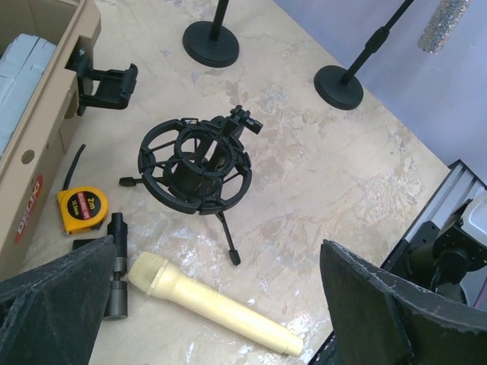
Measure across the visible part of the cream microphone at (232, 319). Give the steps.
Actual size: about 23.0 cm
Endpoints: (133, 263), (294, 355)
Size in the image = sqrt((294 - 133)^2 + (355 - 263)^2) = 185 px
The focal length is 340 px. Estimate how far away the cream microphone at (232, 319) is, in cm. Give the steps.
Depth = focal length * actual size / size in the image = 340 * 23.0 / 185 = 42.3 cm
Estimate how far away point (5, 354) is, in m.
0.074
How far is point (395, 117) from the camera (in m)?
0.723
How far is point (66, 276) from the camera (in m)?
0.101
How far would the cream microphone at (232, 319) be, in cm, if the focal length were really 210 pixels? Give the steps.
Depth = focal length * actual size / size in the image = 210 * 23.0 / 185 = 26.1 cm
